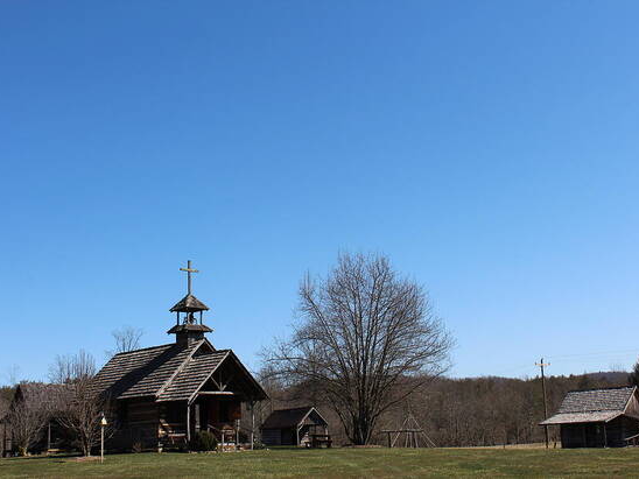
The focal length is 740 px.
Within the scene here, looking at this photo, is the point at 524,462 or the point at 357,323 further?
the point at 357,323

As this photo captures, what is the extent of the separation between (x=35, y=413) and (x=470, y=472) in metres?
32.1

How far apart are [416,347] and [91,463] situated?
2442cm

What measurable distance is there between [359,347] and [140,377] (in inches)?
574

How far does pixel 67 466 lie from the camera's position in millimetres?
29514

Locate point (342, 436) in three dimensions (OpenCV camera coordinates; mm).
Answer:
(2306, 19998, 74671)

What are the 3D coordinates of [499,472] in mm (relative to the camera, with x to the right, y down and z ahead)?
(6074, 7871, 24812)

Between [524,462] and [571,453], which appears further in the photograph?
[571,453]

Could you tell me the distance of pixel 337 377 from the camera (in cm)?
5046

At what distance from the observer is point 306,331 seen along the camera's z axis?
51034 mm

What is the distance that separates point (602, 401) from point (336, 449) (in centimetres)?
2809

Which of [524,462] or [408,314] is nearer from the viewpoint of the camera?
[524,462]

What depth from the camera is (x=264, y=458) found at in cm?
3257

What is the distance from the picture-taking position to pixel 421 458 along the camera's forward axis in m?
31.6

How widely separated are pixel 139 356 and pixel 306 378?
11613 mm

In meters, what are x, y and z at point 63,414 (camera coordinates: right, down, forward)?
(-15.09, 10.32, 43.51)

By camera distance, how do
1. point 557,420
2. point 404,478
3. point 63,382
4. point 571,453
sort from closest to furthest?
point 404,478, point 571,453, point 63,382, point 557,420

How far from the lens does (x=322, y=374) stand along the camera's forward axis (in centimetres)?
5047

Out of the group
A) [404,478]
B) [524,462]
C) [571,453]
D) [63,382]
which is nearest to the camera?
[404,478]

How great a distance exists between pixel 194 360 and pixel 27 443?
11.5 metres

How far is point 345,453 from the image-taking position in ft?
119

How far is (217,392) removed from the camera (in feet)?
139

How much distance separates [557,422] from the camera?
59.0 metres
